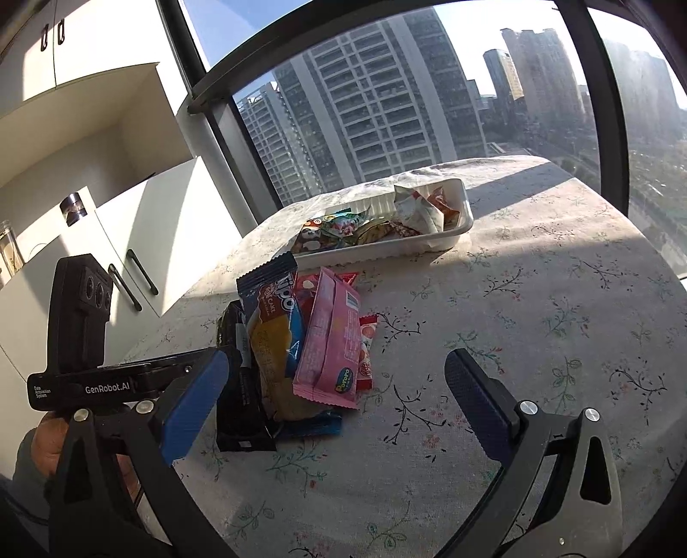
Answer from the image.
Tell me how far into the scene the spot at (479,310) sits, measured from the camera. (in centimetres)
17.8 centimeters

Estimate the distance that separates the spot at (479,310) and the spot at (173,147). (in centimetres)
85.2 centimeters

is the spot at (289,303) more distant from the lens than the spot at (393,316)
Return a boolean.
False

